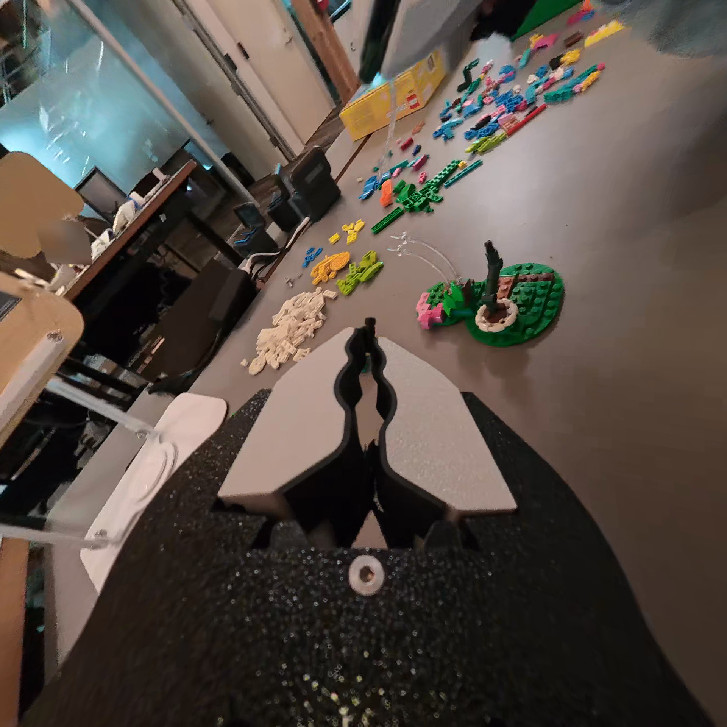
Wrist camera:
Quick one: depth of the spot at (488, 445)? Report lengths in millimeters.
78 millimeters
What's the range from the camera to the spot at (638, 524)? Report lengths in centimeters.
13.8 centimeters
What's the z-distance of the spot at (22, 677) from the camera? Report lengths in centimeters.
31.8 centimeters
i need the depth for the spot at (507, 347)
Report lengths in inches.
8.7 inches
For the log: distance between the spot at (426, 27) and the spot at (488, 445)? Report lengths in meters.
0.170 meters
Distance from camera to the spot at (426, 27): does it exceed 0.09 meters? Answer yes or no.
yes
